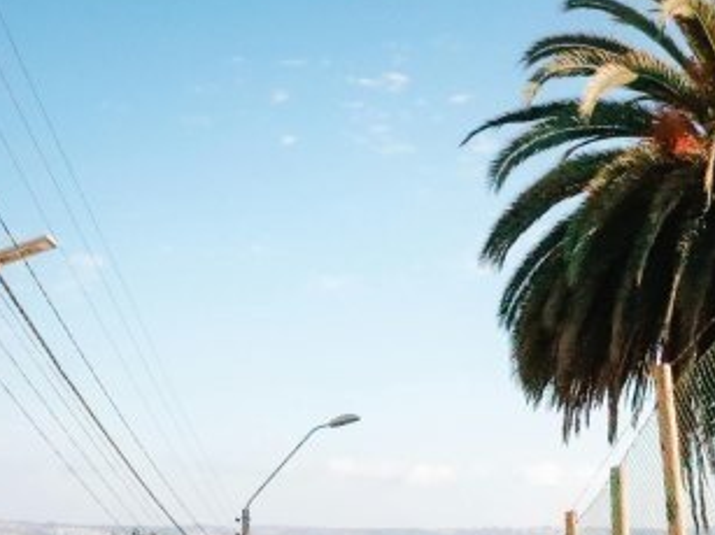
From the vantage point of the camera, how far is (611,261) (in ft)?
47.7

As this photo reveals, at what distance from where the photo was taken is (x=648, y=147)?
1465 centimetres

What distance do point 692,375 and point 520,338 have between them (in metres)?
7.25

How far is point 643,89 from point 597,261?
189 centimetres

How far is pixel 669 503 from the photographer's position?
7962 mm

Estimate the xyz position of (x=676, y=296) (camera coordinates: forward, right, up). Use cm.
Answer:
(1382, 324, -29)

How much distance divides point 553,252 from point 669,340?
1.73 metres

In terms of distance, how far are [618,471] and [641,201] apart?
5.19 metres

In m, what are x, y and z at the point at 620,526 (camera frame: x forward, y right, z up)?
(9.94, 1.93, -1.90)

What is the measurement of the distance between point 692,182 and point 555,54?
6.64 ft

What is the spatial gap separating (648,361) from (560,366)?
107 cm

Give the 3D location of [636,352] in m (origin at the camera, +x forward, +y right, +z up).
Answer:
(15.32, 3.14, -0.95)

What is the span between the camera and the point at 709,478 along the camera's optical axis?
800 cm

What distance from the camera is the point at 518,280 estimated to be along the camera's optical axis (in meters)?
16.2

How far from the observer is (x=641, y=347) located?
50.2 ft

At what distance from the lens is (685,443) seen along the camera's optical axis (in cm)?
874

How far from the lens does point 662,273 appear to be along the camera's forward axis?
47.6 ft

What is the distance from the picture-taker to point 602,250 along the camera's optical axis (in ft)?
47.4
